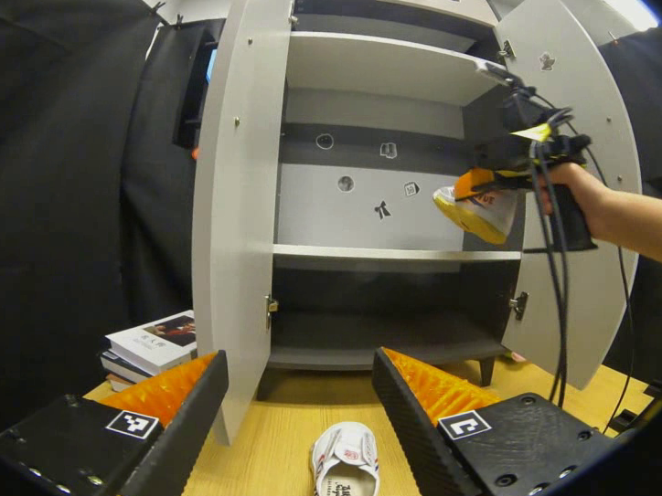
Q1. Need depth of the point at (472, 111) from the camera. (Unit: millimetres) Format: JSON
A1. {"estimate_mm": 624}

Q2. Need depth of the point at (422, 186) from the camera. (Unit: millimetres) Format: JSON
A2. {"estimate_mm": 688}

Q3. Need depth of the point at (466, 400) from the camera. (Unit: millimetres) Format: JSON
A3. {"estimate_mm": 92}

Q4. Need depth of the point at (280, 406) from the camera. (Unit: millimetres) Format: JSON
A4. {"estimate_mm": 451}

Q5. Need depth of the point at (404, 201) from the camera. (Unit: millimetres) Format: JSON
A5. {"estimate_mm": 687}

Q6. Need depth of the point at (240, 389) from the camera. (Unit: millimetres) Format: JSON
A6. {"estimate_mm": 266}

